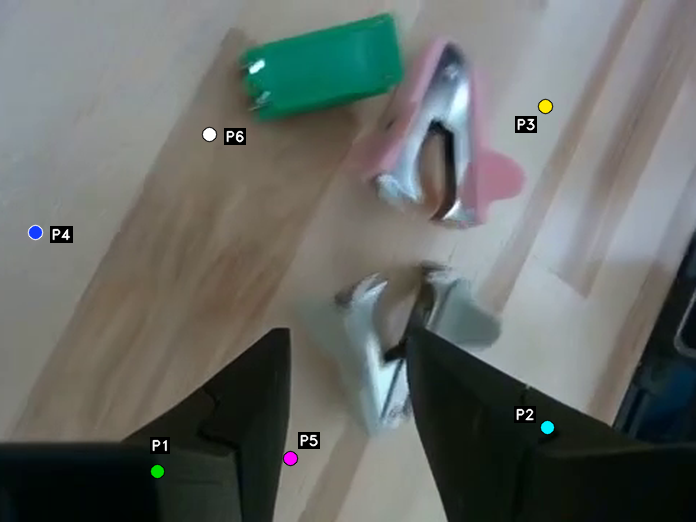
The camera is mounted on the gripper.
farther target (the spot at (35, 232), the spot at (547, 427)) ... the spot at (35, 232)
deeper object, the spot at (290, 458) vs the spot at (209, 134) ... the spot at (290, 458)
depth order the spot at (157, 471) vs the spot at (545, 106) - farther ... the spot at (545, 106)
